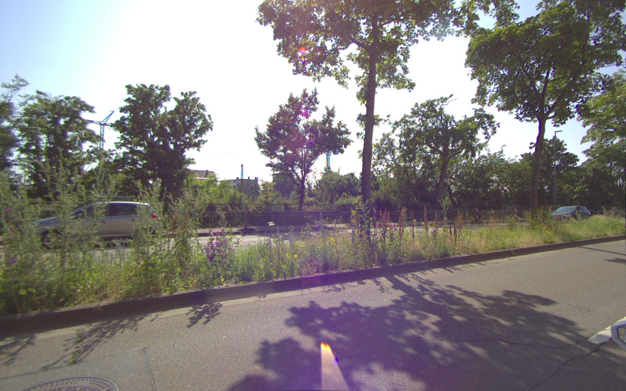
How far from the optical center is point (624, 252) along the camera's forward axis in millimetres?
9147

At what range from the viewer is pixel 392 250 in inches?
275

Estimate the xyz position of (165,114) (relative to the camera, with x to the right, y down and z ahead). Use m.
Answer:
(-8.27, -4.44, 17.69)

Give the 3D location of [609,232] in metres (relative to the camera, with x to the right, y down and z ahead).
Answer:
(12.11, 1.36, 13.22)

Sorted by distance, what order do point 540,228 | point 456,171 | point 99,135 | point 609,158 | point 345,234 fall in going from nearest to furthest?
point 345,234 → point 540,228 → point 99,135 → point 456,171 → point 609,158

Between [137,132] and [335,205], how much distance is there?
12627mm

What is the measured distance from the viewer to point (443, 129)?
1069 inches

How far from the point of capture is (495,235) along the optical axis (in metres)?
9.77

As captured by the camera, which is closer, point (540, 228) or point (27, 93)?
point (540, 228)

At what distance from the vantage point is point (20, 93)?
1500 centimetres

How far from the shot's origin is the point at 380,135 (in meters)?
28.0

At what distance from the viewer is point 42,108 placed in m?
16.7

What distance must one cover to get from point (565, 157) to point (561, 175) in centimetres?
355

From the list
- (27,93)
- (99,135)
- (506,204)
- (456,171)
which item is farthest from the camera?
(506,204)

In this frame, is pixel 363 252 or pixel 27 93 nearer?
pixel 363 252

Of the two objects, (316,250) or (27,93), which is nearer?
(316,250)

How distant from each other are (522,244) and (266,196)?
1524cm

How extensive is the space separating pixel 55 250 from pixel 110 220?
7.31 metres

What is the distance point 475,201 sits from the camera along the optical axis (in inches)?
1247

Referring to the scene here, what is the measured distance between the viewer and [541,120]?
12.8 metres

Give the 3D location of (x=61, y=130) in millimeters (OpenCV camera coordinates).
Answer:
(-13347, -3387, 16899)

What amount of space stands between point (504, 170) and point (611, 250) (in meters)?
31.8

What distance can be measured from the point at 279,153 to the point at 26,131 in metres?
12.9
